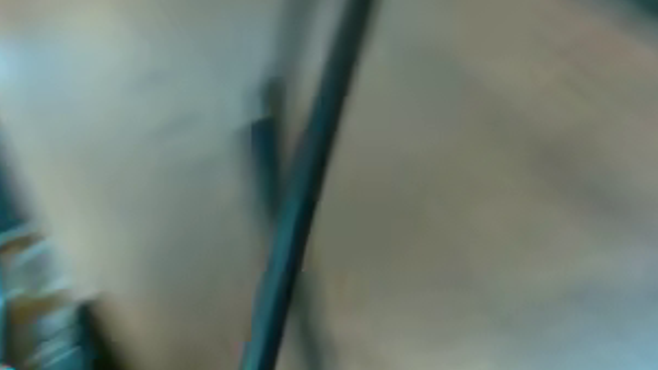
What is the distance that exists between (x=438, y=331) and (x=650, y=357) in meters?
0.05

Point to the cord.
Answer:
(304,180)

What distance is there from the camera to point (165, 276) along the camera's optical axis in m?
0.29

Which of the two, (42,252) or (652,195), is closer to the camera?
(652,195)

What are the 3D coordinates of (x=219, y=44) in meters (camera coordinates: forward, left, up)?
(0.226, 0.035, 0.044)

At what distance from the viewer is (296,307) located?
0.21 meters

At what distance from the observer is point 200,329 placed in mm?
271

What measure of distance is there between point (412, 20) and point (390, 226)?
4.8 cm

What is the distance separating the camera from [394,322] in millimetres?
180

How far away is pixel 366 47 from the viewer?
17.4 centimetres

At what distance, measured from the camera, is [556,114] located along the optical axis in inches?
5.38

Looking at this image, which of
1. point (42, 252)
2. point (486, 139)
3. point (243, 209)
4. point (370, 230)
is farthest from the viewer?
point (42, 252)

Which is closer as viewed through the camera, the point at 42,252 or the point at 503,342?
the point at 503,342

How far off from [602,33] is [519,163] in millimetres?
28

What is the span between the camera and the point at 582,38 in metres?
0.13

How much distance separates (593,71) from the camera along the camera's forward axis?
130 mm

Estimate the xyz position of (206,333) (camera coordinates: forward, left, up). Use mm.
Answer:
(266, 47, -57)

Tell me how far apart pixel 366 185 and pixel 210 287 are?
0.10 m
